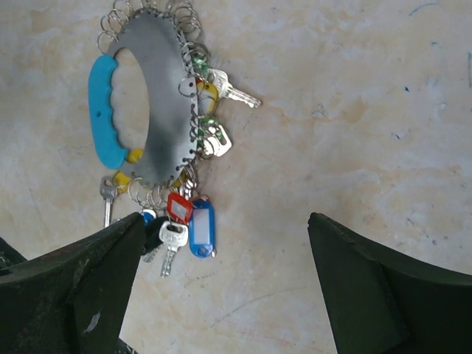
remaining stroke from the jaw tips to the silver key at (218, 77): 0.147 meters.
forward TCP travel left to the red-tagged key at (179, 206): 0.051 meters.
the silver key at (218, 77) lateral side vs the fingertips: Left.
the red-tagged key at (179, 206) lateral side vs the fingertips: Left.
